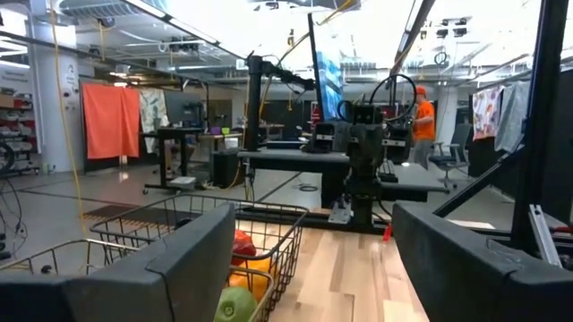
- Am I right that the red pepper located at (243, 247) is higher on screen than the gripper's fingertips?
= no
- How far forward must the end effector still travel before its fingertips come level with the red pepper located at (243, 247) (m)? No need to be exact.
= 0.29
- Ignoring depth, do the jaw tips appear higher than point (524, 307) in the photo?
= yes
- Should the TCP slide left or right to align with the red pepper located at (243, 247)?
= left
